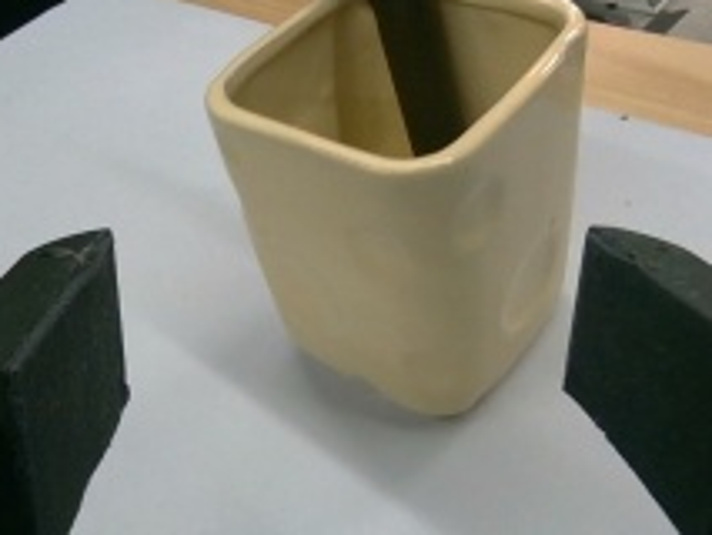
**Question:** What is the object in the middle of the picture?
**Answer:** It is a pale yellow, squarish cup that looks ceramic.

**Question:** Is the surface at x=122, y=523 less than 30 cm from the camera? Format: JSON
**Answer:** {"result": true}

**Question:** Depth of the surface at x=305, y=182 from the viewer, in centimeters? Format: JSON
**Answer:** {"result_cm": 18.3}

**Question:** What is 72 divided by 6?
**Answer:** It is 12.

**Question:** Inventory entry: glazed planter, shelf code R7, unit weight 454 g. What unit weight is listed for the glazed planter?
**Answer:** The listed unit weight is 454 g.

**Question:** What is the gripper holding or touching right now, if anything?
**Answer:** The gripper is open and does not appear to be holding anything.

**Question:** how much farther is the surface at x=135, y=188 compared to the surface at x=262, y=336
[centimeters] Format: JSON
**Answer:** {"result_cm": 7.5}

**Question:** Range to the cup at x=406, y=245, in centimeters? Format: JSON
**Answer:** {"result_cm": 17.9}

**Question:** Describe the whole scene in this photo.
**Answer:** A glossy cream-coloured cup with a squarish rim stands on a pale surface, between two dark gripper fingers. A light wood surface shows along the top of the picture, and the cup casts a soft shadow.

